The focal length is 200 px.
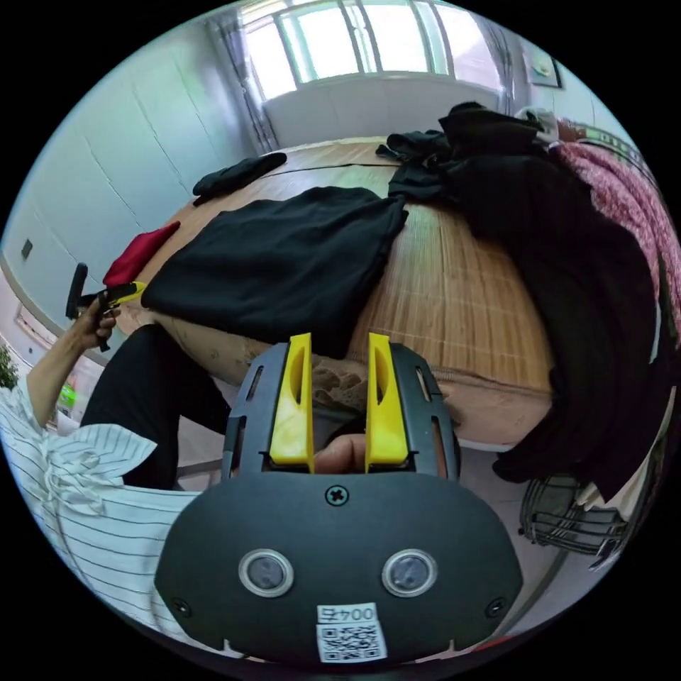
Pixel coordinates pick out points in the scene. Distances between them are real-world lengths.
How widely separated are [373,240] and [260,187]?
2.479 feet

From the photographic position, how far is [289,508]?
1.63 inches

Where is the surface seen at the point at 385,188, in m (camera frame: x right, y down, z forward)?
(0.135, -0.469, 0.468)

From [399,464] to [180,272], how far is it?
61.0cm

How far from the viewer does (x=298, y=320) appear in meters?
0.251

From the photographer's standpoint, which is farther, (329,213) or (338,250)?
(329,213)

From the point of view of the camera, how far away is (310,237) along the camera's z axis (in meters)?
0.334

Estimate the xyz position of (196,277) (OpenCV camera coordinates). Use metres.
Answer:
(-0.342, -0.162, 0.378)

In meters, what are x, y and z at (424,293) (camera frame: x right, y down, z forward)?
(0.126, -0.079, 0.272)

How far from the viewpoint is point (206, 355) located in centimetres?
37.3

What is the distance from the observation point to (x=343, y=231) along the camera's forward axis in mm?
316

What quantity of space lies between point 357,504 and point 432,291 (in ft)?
0.960

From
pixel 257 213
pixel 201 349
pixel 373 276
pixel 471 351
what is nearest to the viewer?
pixel 471 351

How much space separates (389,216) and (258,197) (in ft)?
1.912

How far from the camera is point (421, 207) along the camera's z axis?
1.317 feet

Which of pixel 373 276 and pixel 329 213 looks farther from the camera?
pixel 329 213

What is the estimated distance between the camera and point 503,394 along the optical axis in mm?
192

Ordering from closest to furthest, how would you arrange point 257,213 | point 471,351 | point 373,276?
point 471,351
point 373,276
point 257,213

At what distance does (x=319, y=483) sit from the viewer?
0.047m

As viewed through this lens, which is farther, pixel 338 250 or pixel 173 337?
pixel 173 337

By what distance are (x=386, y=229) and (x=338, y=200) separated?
192mm

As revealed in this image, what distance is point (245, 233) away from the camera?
0.399m

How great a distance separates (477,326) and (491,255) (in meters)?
0.193
